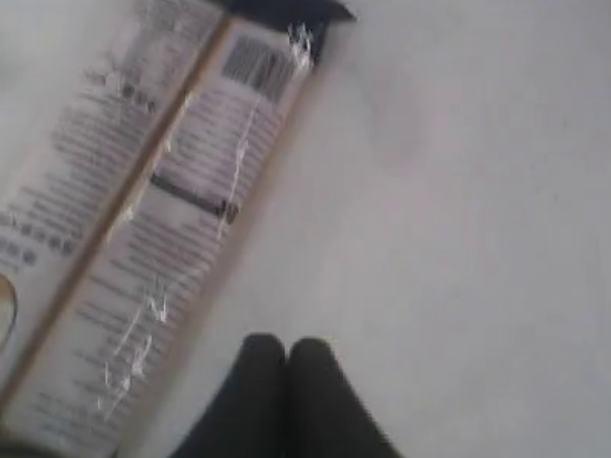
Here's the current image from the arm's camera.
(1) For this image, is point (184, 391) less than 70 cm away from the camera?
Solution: yes
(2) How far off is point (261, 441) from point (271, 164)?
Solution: 25.9 cm
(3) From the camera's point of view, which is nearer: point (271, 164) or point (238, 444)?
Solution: point (238, 444)
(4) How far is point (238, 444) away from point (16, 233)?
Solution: 23.0 cm
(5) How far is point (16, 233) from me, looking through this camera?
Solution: 28.9 cm
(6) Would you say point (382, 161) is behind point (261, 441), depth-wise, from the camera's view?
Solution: yes
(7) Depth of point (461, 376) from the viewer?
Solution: 33.7 cm
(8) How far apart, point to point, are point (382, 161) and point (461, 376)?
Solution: 10.2 cm
